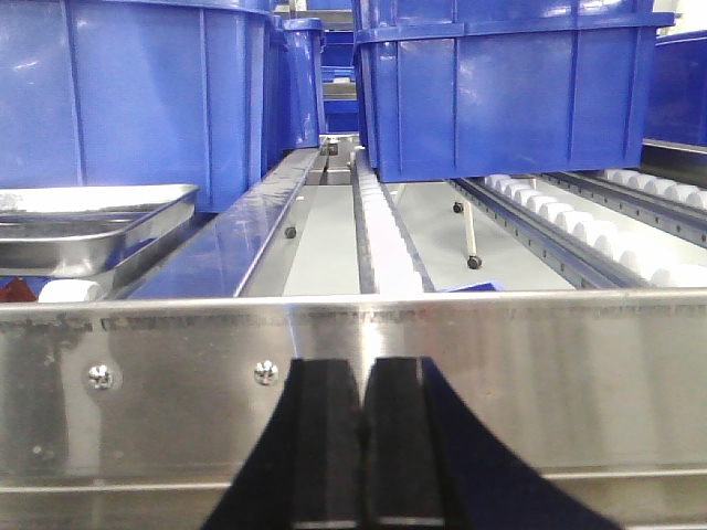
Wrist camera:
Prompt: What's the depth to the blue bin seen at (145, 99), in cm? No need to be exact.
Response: about 45 cm

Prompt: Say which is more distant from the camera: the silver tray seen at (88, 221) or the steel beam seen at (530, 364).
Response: the silver tray

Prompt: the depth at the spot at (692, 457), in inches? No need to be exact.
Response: about 8 in

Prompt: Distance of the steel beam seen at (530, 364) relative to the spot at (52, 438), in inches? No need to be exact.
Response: about 7 in

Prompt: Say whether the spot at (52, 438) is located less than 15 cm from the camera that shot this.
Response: no

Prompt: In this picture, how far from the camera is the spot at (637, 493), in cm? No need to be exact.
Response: about 21 cm

